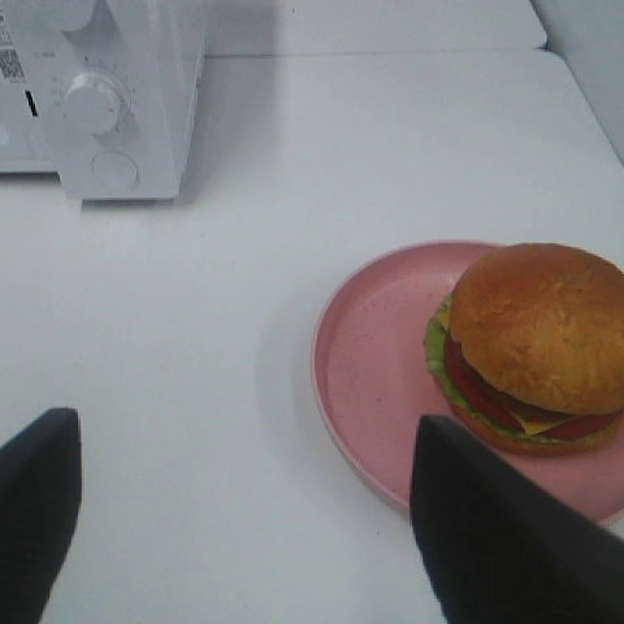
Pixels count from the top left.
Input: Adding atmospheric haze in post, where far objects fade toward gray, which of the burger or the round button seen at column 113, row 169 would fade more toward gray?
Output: The round button
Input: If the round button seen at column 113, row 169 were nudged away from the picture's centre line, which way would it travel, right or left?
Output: Left
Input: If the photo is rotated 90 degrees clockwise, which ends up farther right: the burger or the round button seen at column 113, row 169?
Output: The round button
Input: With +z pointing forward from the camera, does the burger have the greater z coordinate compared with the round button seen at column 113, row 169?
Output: No
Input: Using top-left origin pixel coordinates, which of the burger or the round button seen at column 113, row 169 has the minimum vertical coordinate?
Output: The round button
